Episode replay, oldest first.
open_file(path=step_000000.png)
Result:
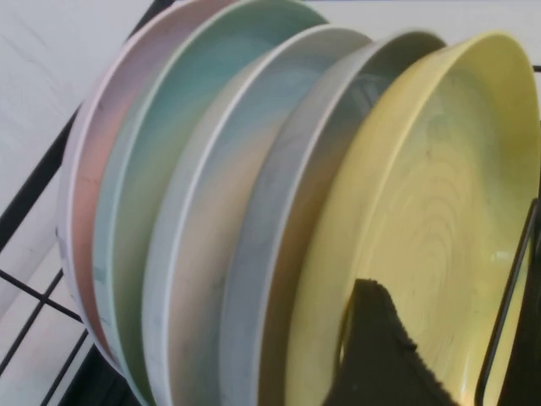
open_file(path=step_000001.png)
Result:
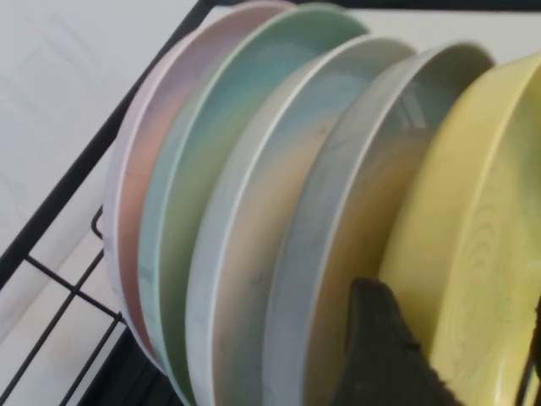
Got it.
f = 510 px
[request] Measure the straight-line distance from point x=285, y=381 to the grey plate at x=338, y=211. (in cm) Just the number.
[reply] 4.0
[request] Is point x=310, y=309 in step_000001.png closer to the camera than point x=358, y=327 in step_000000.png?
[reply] nope
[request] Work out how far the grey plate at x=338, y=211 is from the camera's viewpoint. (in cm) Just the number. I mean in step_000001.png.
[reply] 11.1
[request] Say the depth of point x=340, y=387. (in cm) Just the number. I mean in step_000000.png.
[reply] 7.1
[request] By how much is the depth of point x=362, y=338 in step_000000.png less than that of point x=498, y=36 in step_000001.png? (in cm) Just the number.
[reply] 32.0
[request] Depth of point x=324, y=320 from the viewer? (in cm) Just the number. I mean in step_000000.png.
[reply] 10.2
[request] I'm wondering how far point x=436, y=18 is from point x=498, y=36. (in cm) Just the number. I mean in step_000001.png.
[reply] 6.3
